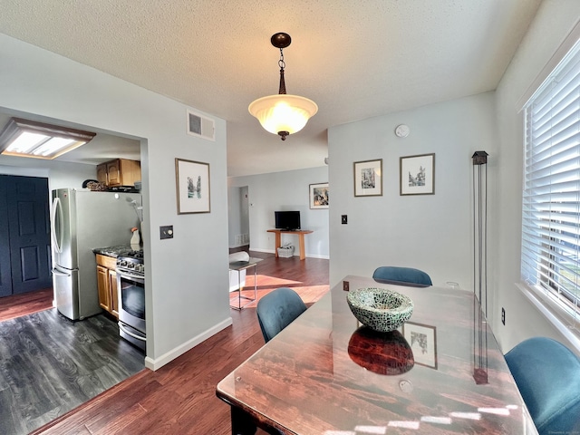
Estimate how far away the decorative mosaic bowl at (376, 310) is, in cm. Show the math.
Opposite edges: (346, 297), (412, 314)
True span ~ 31.1 cm
Span in the image = sqrt((412 - 346)**2 + (314 - 297)**2) = 68 px
Focal length ~ 240 px
Depth = focal length * true span / span in the image = 240 * 31.1 / 68 = 109.8 cm
